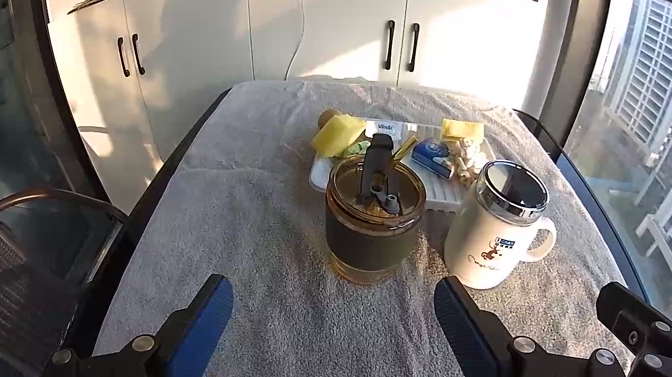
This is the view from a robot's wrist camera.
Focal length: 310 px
[request] Work out how far the metal lid near <507, 190> is from the yellow sponge near <343, 128>. Use centimetres.
[reply] 21.2 cm
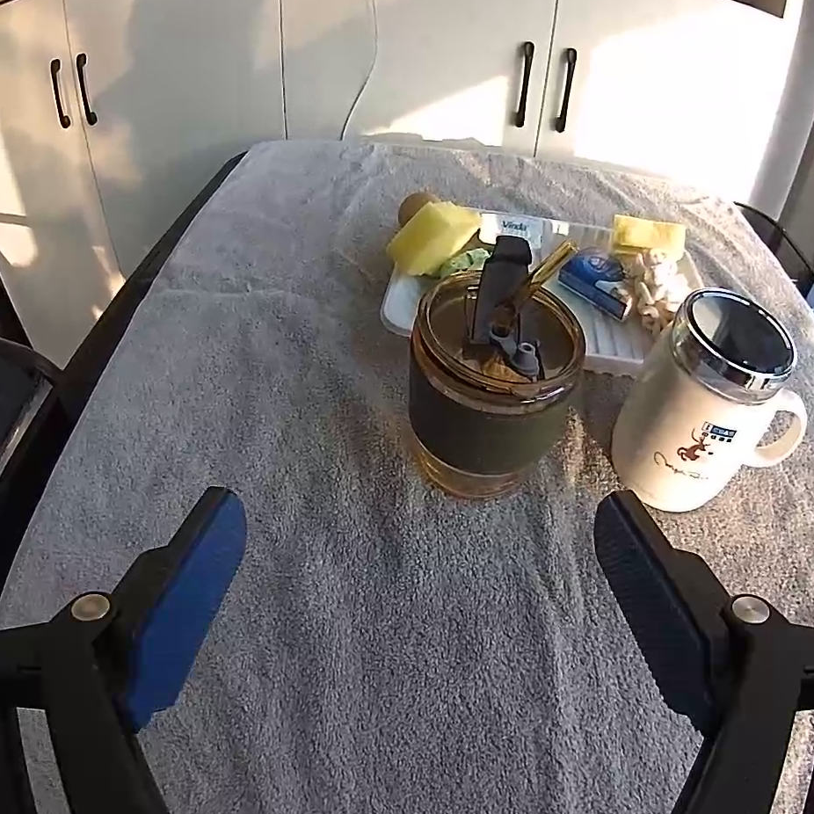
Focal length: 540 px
[request] Work out how far the grey towel near <423, 727> is from the yellow sponge near <443, 227>. Use centimetres.
[reply] 31.9 cm
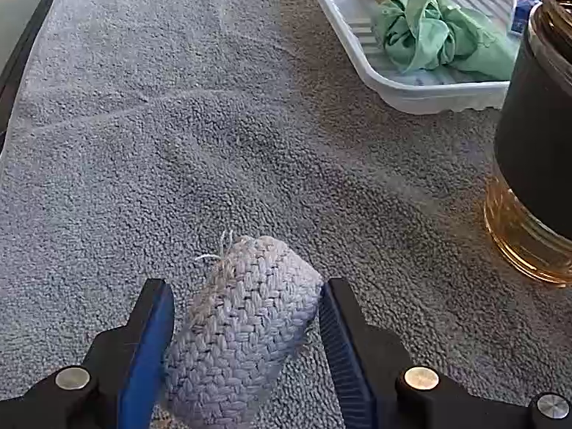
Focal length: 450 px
[request] Work out how far the white woven roll near <253, 309> is from the green cloth near <424, 31>. Use centimetres.
[reply] 21.2 cm
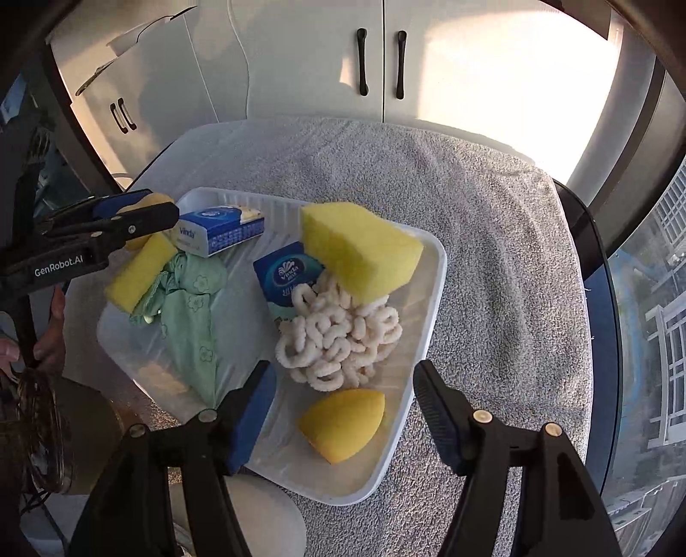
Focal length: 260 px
[request] Work out how far the grey towel near <510, 341> is from the green cloth near <179, 298>. Use centimetres.
[reply] 25.5 cm
